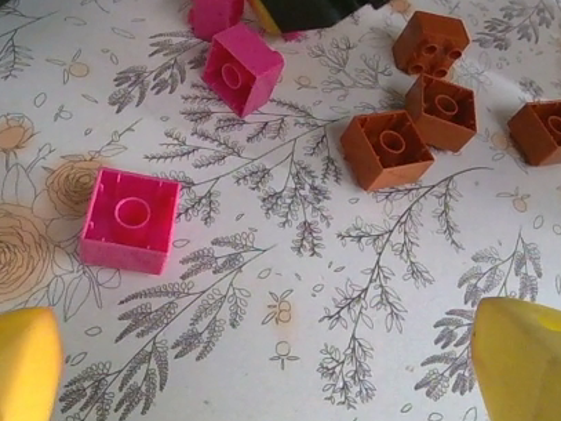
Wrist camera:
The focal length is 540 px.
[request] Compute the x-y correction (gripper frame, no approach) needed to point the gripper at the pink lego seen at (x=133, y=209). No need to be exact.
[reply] Left 48 mm / down 42 mm
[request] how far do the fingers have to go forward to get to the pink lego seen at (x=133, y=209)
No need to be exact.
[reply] Approx. 100 mm
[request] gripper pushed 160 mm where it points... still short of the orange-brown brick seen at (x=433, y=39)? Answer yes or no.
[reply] Yes
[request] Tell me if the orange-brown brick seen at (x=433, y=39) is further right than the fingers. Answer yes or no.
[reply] Yes
